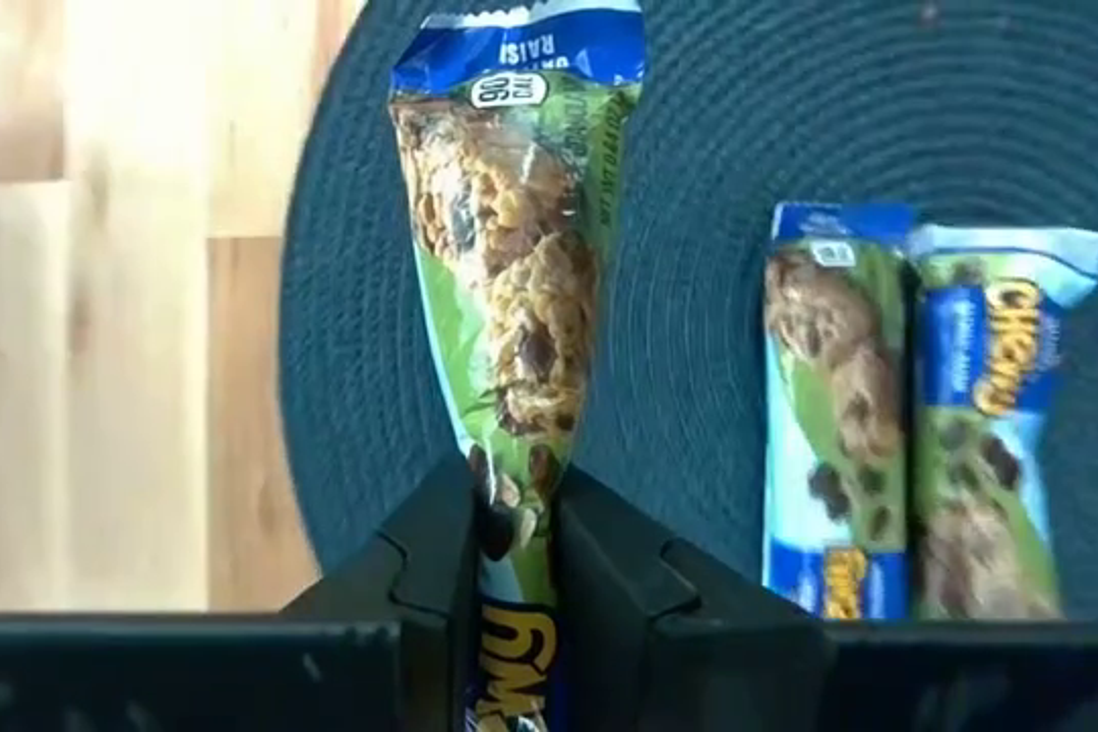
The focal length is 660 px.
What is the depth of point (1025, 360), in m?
0.161
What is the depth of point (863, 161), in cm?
17.9
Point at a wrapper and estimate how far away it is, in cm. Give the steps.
Pixel: (836, 265)
Opposite edges: (769, 410), (901, 412)
Apparent span = √((901 - 769)² + (412 - 410)²) = 132 px
True span ≈ 3.1 cm
Distance = focal length × true span / apparent span = 660 × 3.1 / 132 = 15.5 cm
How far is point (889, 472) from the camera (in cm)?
16.2
